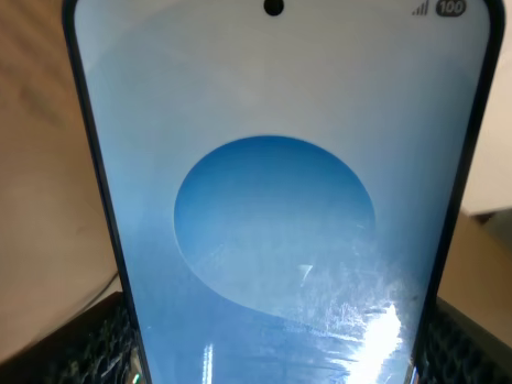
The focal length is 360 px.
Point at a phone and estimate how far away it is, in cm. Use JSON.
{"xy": [283, 103], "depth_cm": 6.7}
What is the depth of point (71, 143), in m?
0.232
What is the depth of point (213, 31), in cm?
6.2
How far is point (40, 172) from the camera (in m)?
0.231
